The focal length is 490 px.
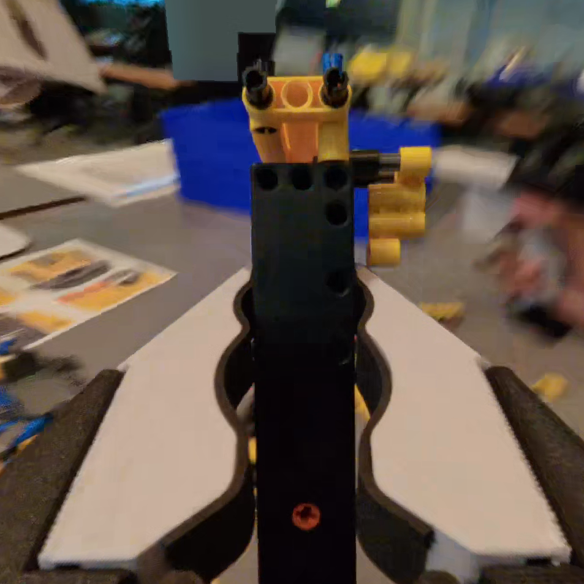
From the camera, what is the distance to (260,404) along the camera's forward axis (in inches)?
4.56

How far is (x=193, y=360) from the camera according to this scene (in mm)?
96

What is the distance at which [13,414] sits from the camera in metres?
0.26

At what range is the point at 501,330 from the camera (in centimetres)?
39.4

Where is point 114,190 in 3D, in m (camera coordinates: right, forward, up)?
(-0.222, 0.638, 0.122)

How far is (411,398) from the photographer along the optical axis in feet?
0.28

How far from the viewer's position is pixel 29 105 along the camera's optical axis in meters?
4.25

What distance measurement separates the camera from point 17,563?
2.42 inches

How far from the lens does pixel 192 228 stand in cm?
54.6

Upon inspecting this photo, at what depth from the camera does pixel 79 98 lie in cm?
411.3
